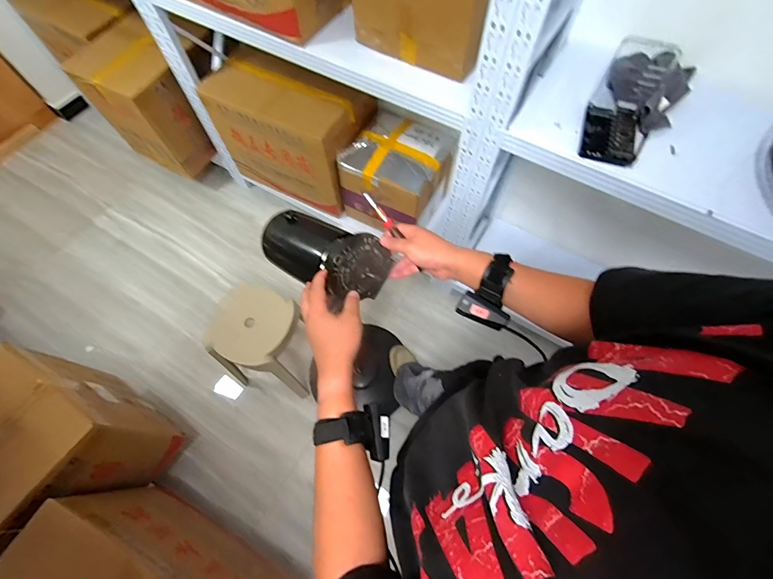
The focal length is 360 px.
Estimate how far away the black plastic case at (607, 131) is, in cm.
80.3
